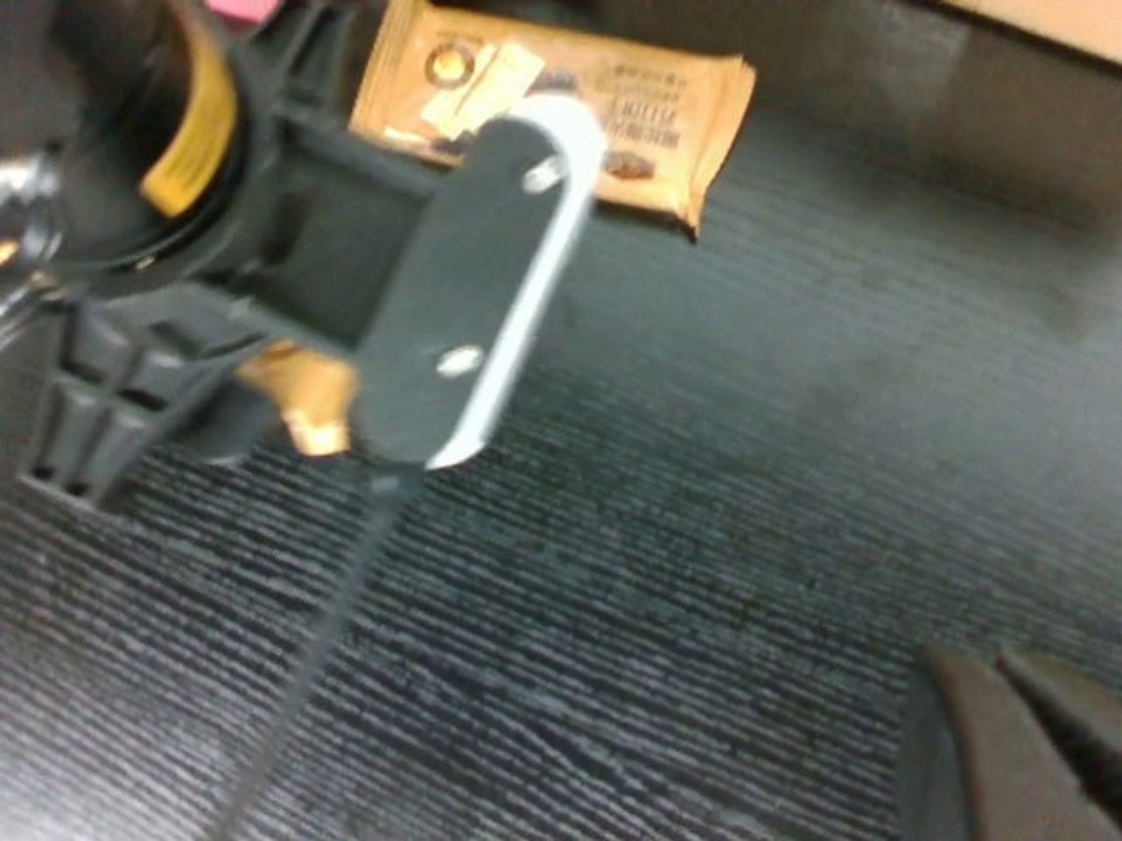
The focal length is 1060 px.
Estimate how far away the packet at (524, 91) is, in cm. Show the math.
True span ≈ 14.0 cm
Edges: (374, 52), (730, 146)
Span in pixels = sqrt((730 - 374)^2 + (146 - 52)^2) = 368 px
Distance = focal length * true span / span in pixels = 1060 * 14.0 / 368 = 40.3 cm
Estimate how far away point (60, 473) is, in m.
0.26
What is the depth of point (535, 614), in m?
0.37
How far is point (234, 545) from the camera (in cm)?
38.1
